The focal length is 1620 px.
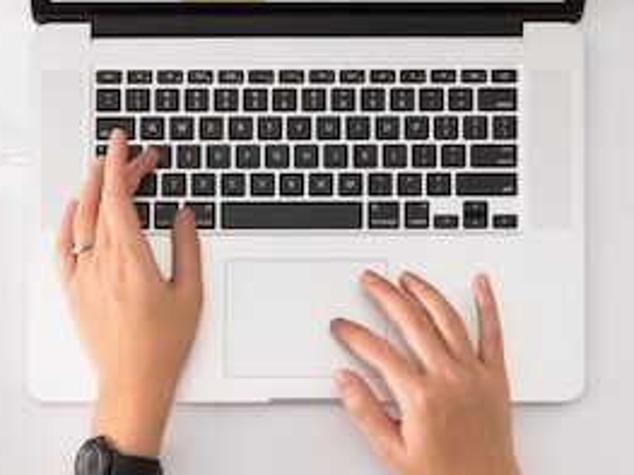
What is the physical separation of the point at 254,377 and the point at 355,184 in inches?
5.3

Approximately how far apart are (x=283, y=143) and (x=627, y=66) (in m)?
0.23

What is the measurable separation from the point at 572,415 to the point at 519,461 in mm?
44

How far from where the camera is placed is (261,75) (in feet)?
3.33

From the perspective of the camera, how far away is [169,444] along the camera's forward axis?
99 cm

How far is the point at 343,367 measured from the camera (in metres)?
1.00

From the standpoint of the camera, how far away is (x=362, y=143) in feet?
3.33

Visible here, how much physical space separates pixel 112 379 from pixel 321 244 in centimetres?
15

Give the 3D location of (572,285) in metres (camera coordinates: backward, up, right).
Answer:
(-1.01, -0.03, 0.16)

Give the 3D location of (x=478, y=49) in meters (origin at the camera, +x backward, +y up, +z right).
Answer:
(-1.03, 0.12, 0.10)

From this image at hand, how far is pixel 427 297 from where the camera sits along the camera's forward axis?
1.00 m

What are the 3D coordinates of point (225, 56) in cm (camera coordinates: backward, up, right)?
(-102, 11, -6)

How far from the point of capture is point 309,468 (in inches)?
39.3

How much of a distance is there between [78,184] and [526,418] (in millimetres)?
314

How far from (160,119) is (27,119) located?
0.29 ft

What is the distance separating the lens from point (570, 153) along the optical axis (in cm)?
102

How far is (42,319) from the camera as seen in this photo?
3.26 feet

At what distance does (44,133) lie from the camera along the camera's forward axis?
1.01 m
